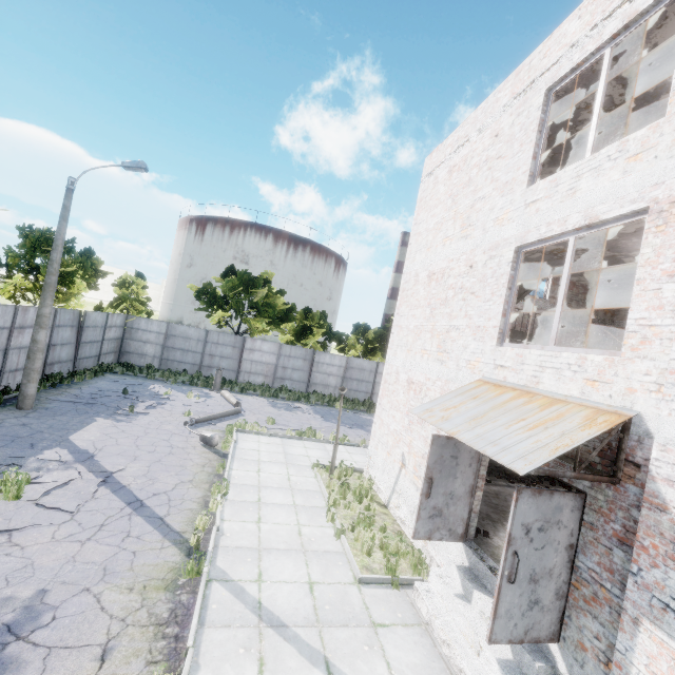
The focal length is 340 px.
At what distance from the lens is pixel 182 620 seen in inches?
211

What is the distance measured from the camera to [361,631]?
584 centimetres

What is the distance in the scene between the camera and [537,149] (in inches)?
291

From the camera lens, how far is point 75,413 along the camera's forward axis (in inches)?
526

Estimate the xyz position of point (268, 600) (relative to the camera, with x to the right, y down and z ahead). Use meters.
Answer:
(-1.25, 4.76, 6.10)

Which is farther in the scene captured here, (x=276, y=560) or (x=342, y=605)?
(x=276, y=560)

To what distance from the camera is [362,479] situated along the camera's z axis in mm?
11617

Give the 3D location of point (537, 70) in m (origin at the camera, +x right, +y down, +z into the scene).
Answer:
(4.59, -6.15, 7.76)

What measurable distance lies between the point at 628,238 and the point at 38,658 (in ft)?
38.0

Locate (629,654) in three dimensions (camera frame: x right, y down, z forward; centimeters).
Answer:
(335, 364, 388)

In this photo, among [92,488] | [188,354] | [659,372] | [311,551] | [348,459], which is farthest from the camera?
[188,354]

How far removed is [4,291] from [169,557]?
22.5 m

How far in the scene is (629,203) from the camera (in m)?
5.10

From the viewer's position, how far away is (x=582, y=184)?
597 cm

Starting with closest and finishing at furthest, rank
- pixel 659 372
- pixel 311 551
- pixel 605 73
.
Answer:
1. pixel 659 372
2. pixel 605 73
3. pixel 311 551

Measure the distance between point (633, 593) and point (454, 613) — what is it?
3248 millimetres

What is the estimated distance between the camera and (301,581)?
6730 mm

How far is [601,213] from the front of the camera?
5504 mm

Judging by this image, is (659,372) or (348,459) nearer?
(659,372)

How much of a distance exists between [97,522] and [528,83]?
45.7 feet

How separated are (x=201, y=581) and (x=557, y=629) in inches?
225

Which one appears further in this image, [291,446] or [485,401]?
[291,446]

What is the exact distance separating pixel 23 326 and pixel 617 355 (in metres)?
19.8
